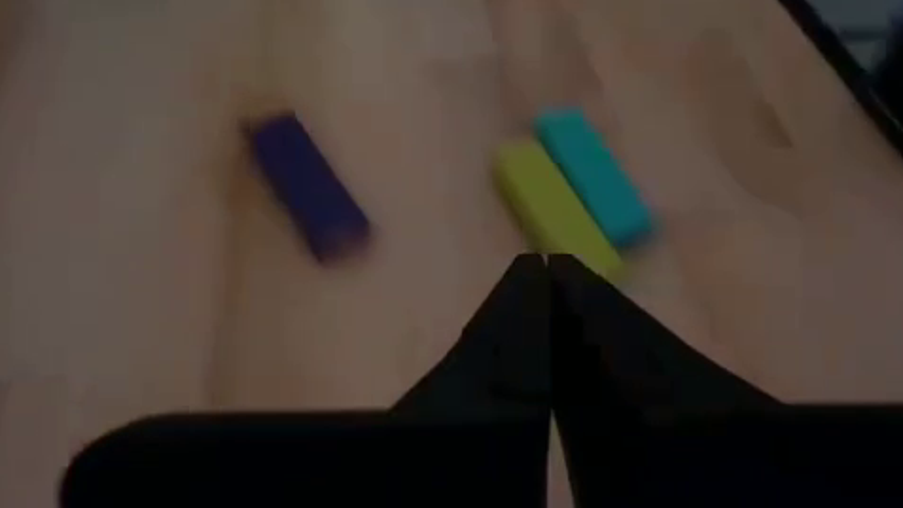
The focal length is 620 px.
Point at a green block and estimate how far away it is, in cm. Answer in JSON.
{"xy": [536, 190], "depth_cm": 26.4}
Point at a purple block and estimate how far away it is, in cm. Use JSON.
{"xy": [313, 196], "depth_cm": 25.4}
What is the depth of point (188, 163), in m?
0.274
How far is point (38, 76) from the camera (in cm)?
30.0
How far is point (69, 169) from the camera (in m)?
0.266
